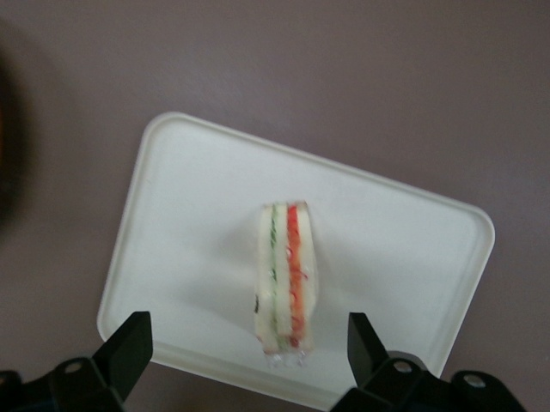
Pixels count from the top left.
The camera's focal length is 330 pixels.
Find the distance between the sandwich @ (286, 275) and the camera. (Unit: centimeters) roughly 29.8 centimetres
Where along the depth axis is the spot at pixel (163, 27), counting from the camera? (Unit: centimeters) roughly 33.4 centimetres
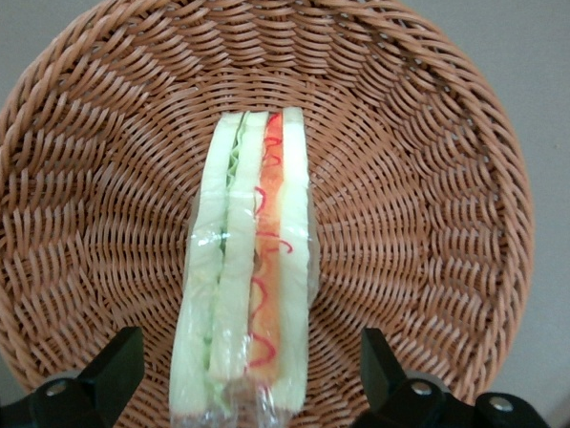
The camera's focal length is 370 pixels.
Find the distance between the basket weave @ (432, 221) and the camera. (Unit: centimeters) roughly 23.2 centimetres
Where along the depth axis is the sandwich @ (251, 278), counting from the camera? (Unit: centimeters) roughly 13.9 centimetres
